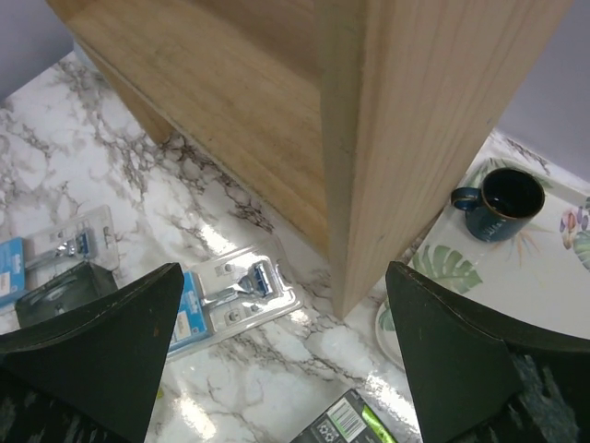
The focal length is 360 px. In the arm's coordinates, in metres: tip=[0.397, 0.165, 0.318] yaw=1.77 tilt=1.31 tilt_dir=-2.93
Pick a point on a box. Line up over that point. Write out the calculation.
Box: pixel (348, 422)
Where the gripper would land: (314, 350)
Error right in the picture ≈ 0.033 m
Error up in the picture ≈ -0.071 m
Picture right, in the arm's axes = (cos(yaw), sin(yaw)) = (cos(1.77), sin(1.77)) = (-0.198, 0.980)
Picture up, in the arm's axes = (-sin(yaw), cos(yaw)) = (-0.980, -0.198)
Move = error right × picture right + error up × picture up = 0.033 × (-0.198, 0.980) + (-0.071) × (-0.980, -0.198) = (0.063, 0.046) m
Goal = tip + move = (0.397, 0.165) + (0.063, 0.046) = (0.460, 0.211) m
Distance to move = √(0.063² + 0.046²) = 0.078 m
Lined up to begin with (within 0.02 m)? 0.078 ≥ 0.02, so no
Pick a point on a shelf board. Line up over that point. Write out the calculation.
Shelf board: pixel (226, 68)
Where the gripper would land: (314, 350)
Error right in the picture ≈ -0.062 m
Error up in the picture ≈ 0.215 m
Picture right, in the arm's axes = (cos(yaw), sin(yaw)) = (cos(1.77), sin(1.77)) = (-0.198, 0.980)
Picture up, in the arm's axes = (-sin(yaw), cos(yaw)) = (-0.980, -0.198)
Move = error right × picture right + error up × picture up = -0.062 × (-0.198, 0.980) + 0.215 × (-0.980, -0.198) = (-0.198, -0.103) m
Goal = tip + move = (0.397, 0.165) + (-0.198, -0.103) = (0.199, 0.062) m
Distance to move = √((-0.198)² + (-0.103)²) = 0.223 m
Lined up to begin with (within 0.02 m)? 0.223 ≥ 0.02, so no
